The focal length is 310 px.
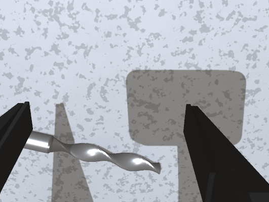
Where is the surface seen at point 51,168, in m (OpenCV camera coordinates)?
(-0.050, 0.040, 0.189)

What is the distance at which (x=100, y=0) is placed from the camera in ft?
0.476

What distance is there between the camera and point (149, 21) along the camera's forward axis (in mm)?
151

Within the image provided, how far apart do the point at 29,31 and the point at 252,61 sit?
0.371 ft

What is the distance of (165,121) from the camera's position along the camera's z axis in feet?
0.580

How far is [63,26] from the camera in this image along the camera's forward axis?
150 mm

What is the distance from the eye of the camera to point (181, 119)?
17.7 centimetres

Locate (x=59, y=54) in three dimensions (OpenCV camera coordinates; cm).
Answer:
(-3.8, -2.3, 15.6)

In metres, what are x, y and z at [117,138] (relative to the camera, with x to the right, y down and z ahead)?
(-0.010, 0.022, 0.181)

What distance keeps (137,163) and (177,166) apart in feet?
0.087

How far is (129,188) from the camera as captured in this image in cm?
19.8

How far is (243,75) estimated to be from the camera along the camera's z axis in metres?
0.166

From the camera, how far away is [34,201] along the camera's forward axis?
20.0 cm

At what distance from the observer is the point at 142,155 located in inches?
7.36
